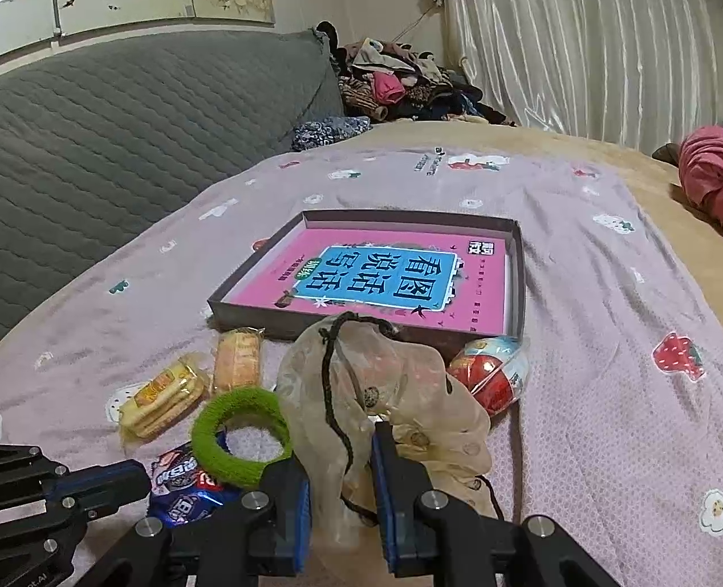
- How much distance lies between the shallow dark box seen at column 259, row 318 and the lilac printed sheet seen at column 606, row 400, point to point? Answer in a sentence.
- Between the shallow dark box seen at column 259, row 318 and the lilac printed sheet seen at column 606, row 400, the distance is 30.6 centimetres.
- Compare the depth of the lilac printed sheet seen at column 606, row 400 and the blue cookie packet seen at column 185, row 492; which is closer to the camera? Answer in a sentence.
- For the lilac printed sheet seen at column 606, row 400 versus the blue cookie packet seen at column 185, row 492, closer to the camera is the blue cookie packet.
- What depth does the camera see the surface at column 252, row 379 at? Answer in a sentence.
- Seen from the camera, the surface at column 252, row 379 lies at a depth of 24.6 centimetres.
